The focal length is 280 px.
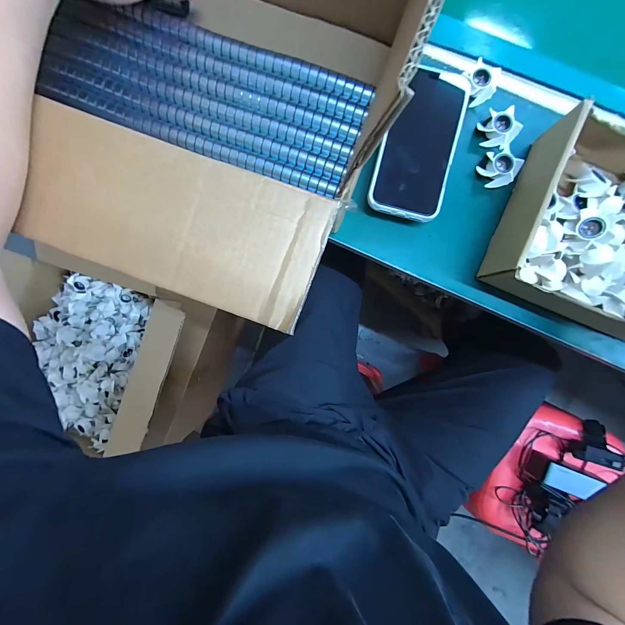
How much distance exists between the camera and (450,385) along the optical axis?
1.677ft

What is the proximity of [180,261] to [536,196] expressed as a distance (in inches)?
13.93

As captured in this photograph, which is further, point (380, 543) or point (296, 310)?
point (380, 543)

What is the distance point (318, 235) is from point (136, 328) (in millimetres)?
597

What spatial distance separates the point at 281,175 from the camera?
0.317 m

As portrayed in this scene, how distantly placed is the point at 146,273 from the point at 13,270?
1.731 feet

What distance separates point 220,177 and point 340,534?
0.335 m

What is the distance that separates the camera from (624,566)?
277 mm

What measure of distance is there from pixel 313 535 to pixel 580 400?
1.231m

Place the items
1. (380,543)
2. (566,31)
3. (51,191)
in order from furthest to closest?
1. (566,31)
2. (380,543)
3. (51,191)

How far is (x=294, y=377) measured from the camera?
464 mm

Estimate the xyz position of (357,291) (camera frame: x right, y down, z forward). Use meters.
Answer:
(0.083, -0.038, 0.518)

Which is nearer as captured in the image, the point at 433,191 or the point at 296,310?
the point at 296,310

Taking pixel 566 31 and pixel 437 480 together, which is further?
pixel 566 31

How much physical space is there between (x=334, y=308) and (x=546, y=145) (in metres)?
0.329

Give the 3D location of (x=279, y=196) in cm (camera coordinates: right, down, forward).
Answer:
(-2.8, -9.8, 24.0)

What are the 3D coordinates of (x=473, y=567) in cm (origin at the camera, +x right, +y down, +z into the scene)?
(57.4, 90.8, 100.7)

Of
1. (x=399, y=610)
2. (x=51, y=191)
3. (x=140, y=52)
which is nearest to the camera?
(x=399, y=610)

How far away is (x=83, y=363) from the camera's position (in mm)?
625

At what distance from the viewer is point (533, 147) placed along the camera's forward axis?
341mm

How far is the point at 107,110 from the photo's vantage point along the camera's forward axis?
1.040ft

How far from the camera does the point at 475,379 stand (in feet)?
1.661

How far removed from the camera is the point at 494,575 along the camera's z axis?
98.9 cm
